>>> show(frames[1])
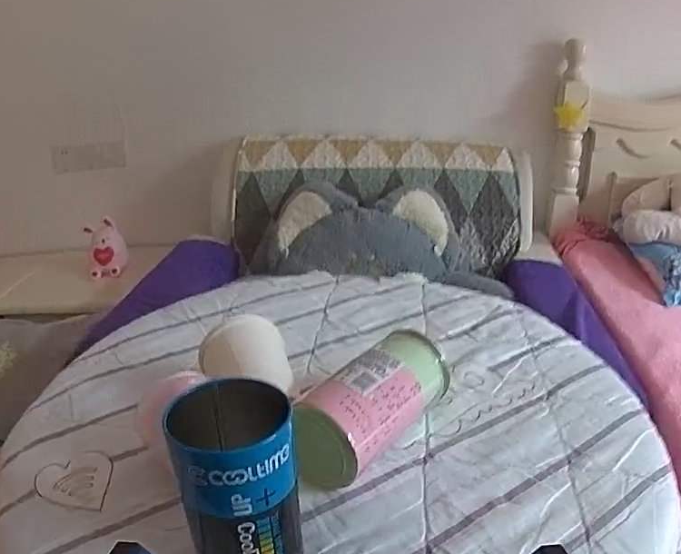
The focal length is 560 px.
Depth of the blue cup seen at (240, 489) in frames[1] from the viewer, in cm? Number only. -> 24.7
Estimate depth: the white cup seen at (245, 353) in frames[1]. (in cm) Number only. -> 42.1
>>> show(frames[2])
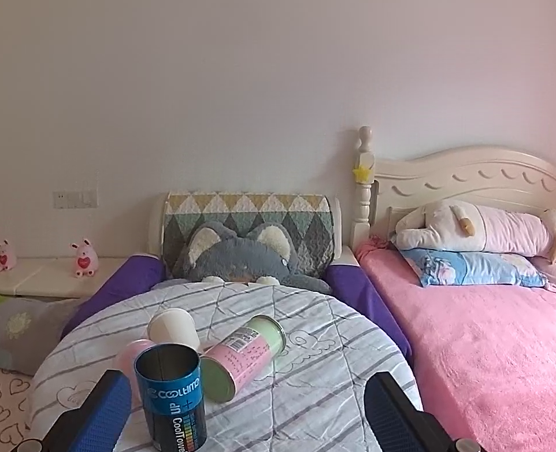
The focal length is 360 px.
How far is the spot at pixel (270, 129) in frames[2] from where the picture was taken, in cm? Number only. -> 147.4
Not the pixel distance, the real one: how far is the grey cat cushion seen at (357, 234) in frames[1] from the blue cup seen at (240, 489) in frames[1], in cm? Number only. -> 93.6
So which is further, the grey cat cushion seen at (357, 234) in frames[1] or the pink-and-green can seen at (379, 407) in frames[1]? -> grey cat cushion
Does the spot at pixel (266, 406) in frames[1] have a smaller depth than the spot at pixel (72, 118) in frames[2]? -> Yes
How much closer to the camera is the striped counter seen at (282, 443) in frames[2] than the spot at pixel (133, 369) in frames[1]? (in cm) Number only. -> 17.1
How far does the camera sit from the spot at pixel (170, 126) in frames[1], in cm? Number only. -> 148.3
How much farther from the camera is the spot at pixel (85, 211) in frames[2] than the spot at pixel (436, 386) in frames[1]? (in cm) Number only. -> 111.6
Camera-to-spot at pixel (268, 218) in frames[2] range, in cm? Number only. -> 137.3
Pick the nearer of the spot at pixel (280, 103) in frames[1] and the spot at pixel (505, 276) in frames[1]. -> spot at pixel (505, 276) in frames[1]
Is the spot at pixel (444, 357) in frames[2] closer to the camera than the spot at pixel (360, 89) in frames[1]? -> Yes
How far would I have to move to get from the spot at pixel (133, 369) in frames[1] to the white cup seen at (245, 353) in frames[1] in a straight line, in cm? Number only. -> 15.4
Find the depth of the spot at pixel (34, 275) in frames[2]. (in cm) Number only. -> 136.1
